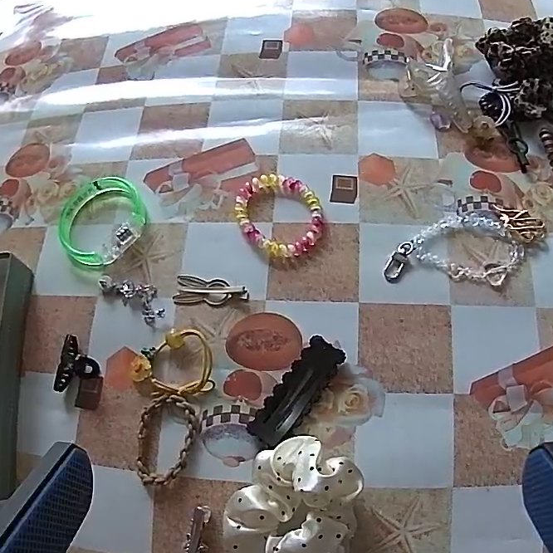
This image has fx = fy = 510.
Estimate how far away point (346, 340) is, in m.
0.352
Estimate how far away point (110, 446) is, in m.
0.333
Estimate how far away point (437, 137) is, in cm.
40.8
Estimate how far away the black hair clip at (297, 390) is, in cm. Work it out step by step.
Real span ≈ 8.0 cm
Endpoints: (259, 441), (332, 345)
Apparent span = sqrt((332 - 259)^2 + (441 - 345)^2) = 121 px
Distance from the camera = focal length * real span / apparent span = 510 * 8.0 / 121 = 33.7 cm
